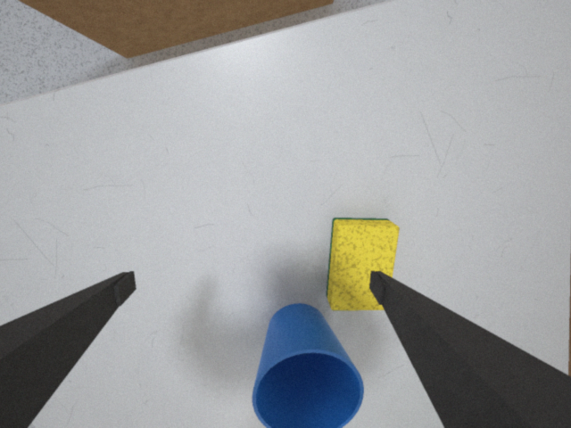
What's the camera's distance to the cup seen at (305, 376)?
~29.4 centimeters
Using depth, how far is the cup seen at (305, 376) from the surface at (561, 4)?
~40.1 centimeters
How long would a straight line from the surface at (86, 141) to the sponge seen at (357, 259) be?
~25.8 centimeters
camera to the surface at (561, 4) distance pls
~24.7 centimeters
